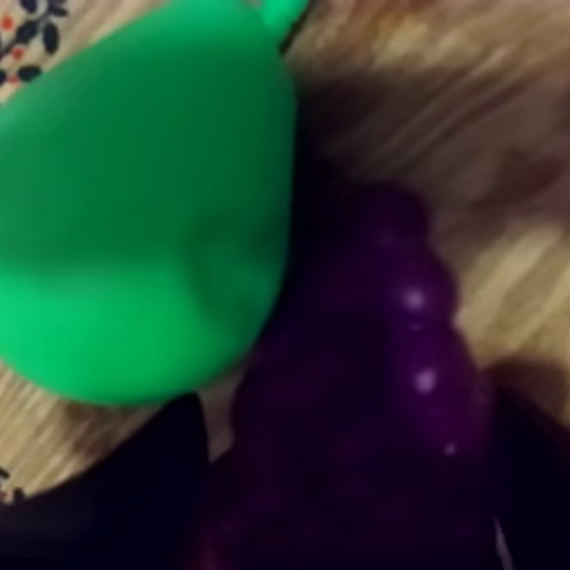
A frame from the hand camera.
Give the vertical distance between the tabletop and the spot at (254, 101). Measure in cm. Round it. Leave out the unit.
4
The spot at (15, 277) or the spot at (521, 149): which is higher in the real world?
spot at (15, 277)
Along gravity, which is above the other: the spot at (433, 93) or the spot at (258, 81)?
spot at (258, 81)
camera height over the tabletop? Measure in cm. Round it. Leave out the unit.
14
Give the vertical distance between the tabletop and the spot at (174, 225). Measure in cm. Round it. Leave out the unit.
5
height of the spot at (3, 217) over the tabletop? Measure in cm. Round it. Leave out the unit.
6
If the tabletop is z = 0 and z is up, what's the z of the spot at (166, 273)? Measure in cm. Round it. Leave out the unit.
6
